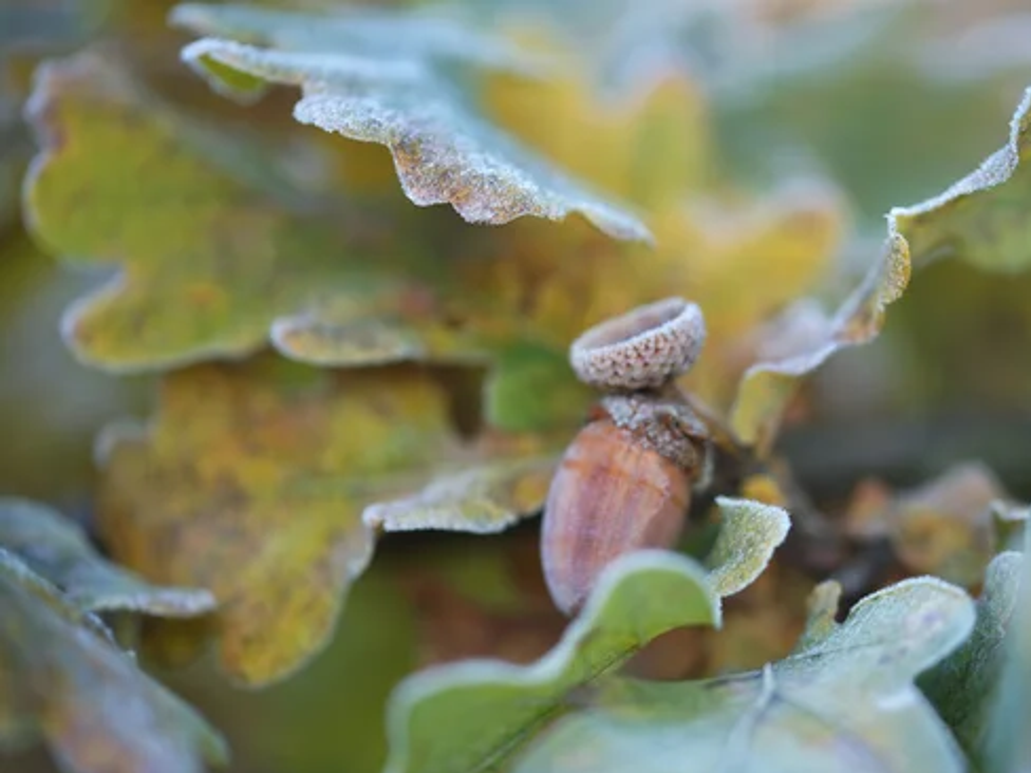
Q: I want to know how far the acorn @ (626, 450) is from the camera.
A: about 21.8 centimeters
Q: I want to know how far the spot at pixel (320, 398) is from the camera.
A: about 25.3 centimeters
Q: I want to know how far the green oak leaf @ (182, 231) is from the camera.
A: about 25.6 centimeters
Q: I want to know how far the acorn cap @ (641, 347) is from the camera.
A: about 21.4 centimeters
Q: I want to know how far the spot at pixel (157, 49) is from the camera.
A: about 29.9 centimeters
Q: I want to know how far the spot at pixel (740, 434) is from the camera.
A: about 23.2 centimeters
